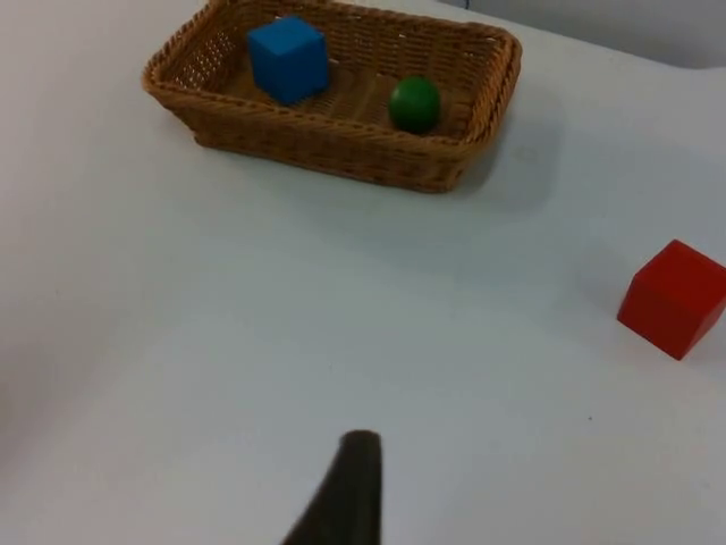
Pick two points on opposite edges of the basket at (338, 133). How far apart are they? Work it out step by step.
Physical size ~ 29.9 cm
Edges: (151, 61), (503, 115)
Size in the image = sqrt((503 - 151)**2 + (115 - 61)**2) = 356 px
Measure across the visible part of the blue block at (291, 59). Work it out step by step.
Physical size ~ 6.9 cm
Edges: (252, 67), (325, 53)
Size in the image = sqrt((325 - 252)**2 + (67 - 53)**2) = 74 px
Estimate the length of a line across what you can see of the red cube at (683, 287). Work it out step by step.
Physical size ~ 6.5 cm
Edges: (648, 340), (704, 256)
Size in the image = sqrt((704 - 648)**2 + (340 - 256)**2) = 101 px
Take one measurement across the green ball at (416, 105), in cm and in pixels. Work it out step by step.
Physical size ~ 4.3 cm
Edges: (389, 105), (440, 105)
Size in the image = 440 - 389 = 51 px
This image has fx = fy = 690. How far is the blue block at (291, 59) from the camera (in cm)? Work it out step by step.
Depth = focal length * physical size / size in the image = 690 * 6.9 / 74 = 64.3 cm
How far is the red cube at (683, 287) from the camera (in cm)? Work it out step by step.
Depth = focal length * physical size / size in the image = 690 * 6.5 / 101 = 44.4 cm
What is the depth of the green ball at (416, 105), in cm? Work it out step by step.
Depth = focal length * physical size / size in the image = 690 * 4.3 / 51 = 58.2 cm
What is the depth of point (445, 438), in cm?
42.7
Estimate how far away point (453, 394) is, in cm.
44.8
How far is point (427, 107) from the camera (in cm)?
58.0
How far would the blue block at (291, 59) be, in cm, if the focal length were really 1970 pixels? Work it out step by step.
Depth = focal length * physical size / size in the image = 1970 * 6.9 / 74 = 183.7 cm
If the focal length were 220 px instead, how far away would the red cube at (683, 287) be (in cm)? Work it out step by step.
Depth = focal length * physical size / size in the image = 220 * 6.5 / 101 = 14.2 cm
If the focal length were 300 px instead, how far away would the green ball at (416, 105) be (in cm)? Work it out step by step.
Depth = focal length * physical size / size in the image = 300 * 4.3 / 51 = 25.3 cm
